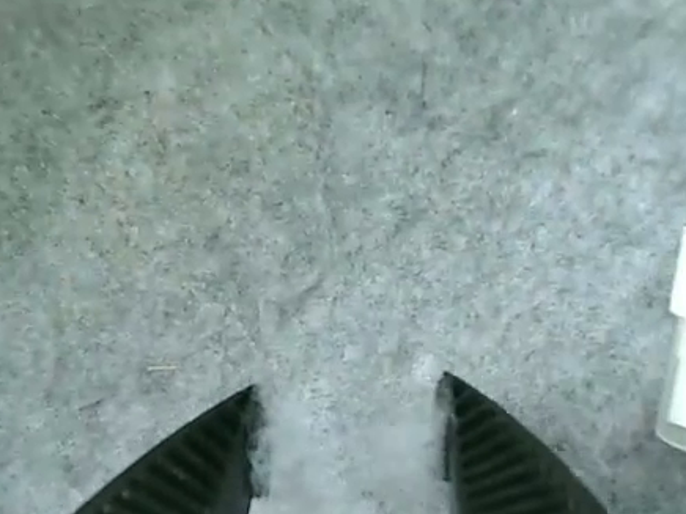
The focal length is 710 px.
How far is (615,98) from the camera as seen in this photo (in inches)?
5.68

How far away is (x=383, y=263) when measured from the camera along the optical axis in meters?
0.156

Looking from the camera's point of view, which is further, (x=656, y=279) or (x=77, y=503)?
(x=77, y=503)

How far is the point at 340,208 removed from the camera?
0.510 ft

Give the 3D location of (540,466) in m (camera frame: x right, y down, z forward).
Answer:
(0.029, 0.030, 0.104)

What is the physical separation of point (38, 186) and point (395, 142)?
0.085 m

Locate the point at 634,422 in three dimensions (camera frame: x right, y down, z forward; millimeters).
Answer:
(61, 35, 152)

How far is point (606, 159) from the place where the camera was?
146 mm

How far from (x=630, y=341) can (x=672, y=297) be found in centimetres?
1.2

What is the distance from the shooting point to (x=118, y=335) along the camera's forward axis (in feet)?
0.552

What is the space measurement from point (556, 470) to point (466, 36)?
0.287 feet

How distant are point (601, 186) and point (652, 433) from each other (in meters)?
0.053

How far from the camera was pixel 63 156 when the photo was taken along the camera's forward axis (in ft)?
0.539

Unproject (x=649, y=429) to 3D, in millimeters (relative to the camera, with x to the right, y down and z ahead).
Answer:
(64, 37, 152)

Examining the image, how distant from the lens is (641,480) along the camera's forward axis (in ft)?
0.503

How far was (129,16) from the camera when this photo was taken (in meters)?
0.157

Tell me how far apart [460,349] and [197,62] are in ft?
0.279

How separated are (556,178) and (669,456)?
6.3cm

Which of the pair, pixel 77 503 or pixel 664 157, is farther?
pixel 77 503

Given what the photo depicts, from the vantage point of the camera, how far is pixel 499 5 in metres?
0.145
